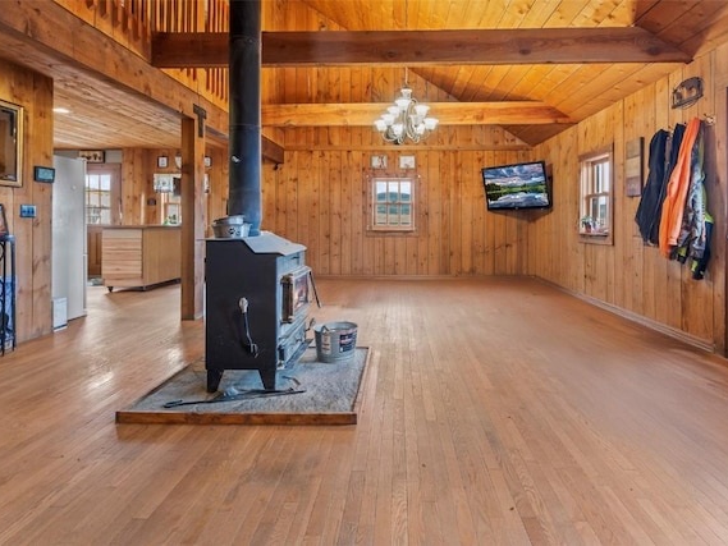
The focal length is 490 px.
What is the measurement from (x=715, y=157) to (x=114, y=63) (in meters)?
4.82

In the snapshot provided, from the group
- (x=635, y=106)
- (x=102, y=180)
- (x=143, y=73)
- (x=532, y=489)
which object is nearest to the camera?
(x=532, y=489)

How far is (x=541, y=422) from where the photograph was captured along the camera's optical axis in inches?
99.0

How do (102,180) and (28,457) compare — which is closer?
(28,457)

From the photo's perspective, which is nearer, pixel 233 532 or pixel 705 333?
pixel 233 532

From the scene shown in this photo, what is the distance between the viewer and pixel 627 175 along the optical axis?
5.32 m

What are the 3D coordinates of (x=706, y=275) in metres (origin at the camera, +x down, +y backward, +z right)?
(0.02, -3.99, 2.82)

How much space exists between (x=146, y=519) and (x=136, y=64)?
3.86m

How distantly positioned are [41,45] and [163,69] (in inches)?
58.1

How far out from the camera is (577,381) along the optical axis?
3.16m

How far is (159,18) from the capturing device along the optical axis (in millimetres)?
4637

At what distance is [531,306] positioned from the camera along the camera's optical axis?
614 centimetres

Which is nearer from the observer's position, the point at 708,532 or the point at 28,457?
the point at 708,532

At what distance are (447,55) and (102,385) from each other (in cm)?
381

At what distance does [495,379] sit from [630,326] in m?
2.47

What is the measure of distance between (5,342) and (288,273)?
8.47 feet

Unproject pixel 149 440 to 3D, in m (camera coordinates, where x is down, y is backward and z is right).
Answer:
(0.79, -2.37, -1.02)

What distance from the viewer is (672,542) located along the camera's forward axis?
1.55m

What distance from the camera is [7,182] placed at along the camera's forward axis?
4038mm

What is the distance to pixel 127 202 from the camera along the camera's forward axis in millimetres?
9851

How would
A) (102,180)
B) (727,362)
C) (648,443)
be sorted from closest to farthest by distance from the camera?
1. (648,443)
2. (727,362)
3. (102,180)

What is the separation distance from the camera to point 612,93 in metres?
5.48

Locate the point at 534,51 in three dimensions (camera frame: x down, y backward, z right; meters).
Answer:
(-1.97, -4.35, 1.51)
